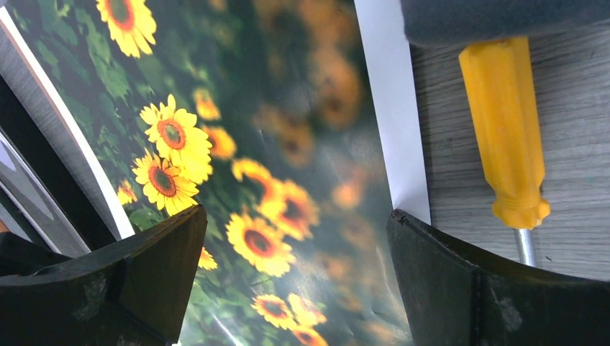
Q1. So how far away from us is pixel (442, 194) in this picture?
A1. 13.4 cm

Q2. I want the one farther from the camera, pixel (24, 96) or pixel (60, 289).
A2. pixel (24, 96)

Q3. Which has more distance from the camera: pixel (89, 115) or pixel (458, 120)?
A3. pixel (89, 115)

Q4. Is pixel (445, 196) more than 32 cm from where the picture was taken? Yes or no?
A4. no

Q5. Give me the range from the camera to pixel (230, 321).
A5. 32.0 cm

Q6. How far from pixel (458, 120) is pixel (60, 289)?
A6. 12.7 cm

